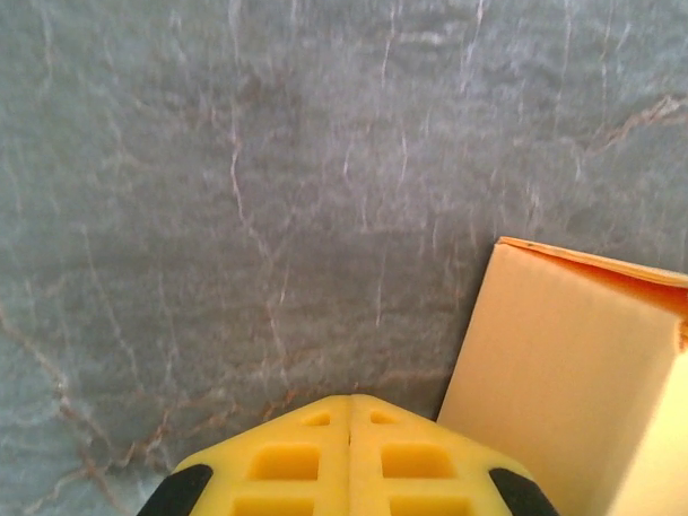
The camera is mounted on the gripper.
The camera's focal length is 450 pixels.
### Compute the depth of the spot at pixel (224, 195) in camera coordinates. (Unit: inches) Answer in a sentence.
The camera's distance to the spot at pixel (224, 195) comes out to 3.0 in.

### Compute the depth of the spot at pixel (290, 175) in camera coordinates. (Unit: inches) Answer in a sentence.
The camera's distance to the spot at pixel (290, 175) comes out to 3.1 in.

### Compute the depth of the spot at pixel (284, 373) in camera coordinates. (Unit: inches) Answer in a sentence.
The camera's distance to the spot at pixel (284, 373) comes out to 3.5 in.

